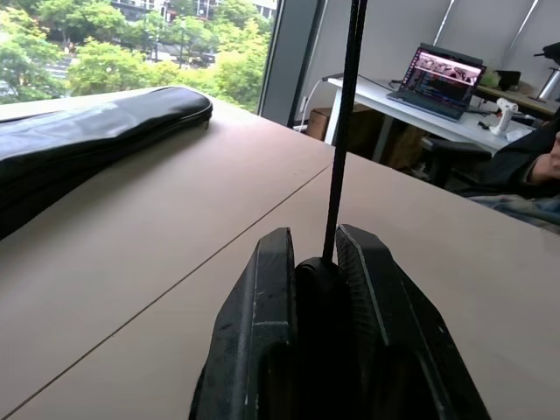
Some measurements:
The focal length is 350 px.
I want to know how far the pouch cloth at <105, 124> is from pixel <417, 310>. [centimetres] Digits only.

39.0

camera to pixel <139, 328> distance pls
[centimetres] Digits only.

22.7

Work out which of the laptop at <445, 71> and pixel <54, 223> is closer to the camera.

pixel <54, 223>

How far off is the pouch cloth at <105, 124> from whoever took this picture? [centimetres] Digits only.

36.9

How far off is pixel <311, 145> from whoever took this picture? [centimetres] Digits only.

59.6

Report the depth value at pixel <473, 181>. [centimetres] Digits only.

100.1

